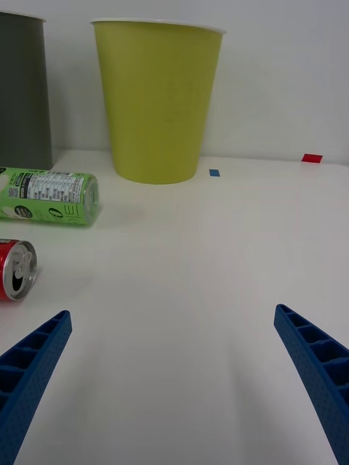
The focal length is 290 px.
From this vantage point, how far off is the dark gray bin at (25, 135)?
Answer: 44.7 cm
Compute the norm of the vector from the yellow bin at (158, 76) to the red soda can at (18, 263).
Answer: 30.6 cm
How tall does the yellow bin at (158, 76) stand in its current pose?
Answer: 22.4 cm
